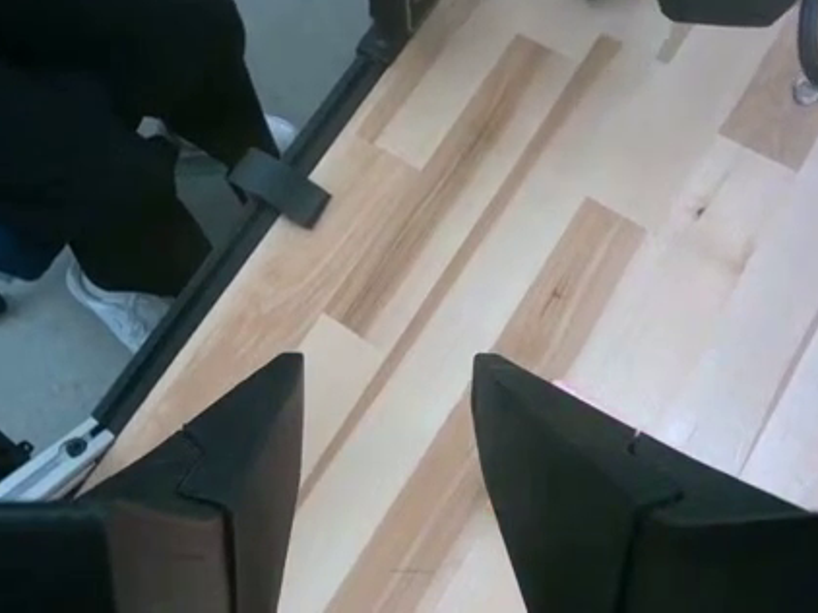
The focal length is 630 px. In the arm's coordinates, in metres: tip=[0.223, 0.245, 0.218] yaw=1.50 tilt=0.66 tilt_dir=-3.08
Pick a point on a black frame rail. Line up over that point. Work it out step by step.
Black frame rail: pixel (183, 321)
Spot straight below the gripper: (396, 432)
Offset right in the image ≈ -0.121 m
Offset up in the image ≈ 0.063 m
Image right, in the arm's axes = (cos(yaw), sin(yaw)) = (cos(1.50), sin(1.50)) = (0.071, 0.997)
Image up, in the arm's axes = (-sin(yaw), cos(yaw)) = (-0.997, 0.071)
Move = offset right × image right + offset up × image up = -0.121 × (0.071, 0.997) + 0.063 × (-0.997, 0.071) = (-0.071, -0.116) m
Goal = tip + move = (0.223, 0.245) + (-0.071, -0.116) = (0.152, 0.129) m
Length of the move = √((-0.071)² + (-0.116)²) = 0.136 m
Lined up to begin with (within 0.02 m)? 0.136 ≥ 0.02, so no
